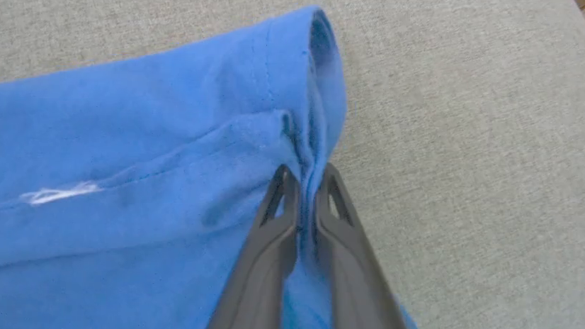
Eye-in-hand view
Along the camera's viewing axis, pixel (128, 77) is 14.7 centimeters out.
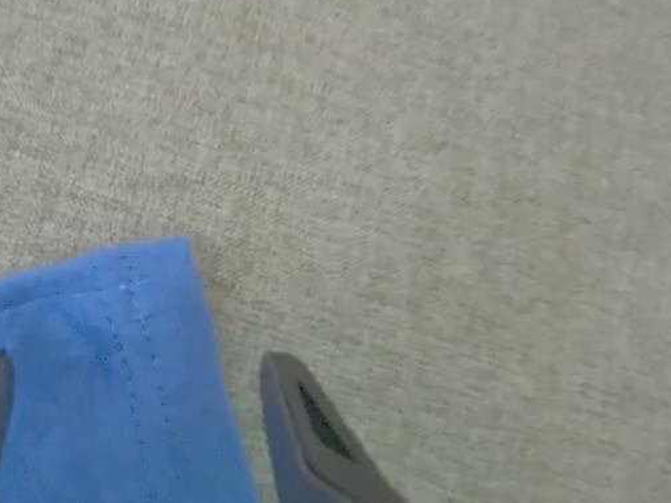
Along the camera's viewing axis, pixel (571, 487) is 14.4 centimeters out.
